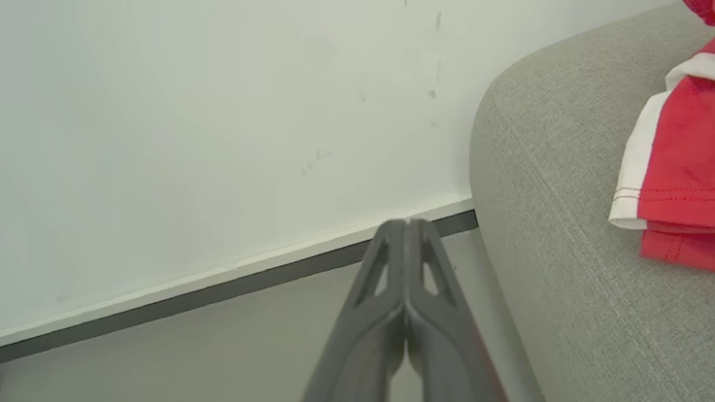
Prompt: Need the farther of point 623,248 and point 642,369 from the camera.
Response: point 623,248

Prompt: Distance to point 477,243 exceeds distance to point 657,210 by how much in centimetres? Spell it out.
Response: fifty-one centimetres

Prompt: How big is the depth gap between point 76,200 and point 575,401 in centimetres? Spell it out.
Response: forty-six centimetres

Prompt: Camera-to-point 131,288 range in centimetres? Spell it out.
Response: eighty-two centimetres

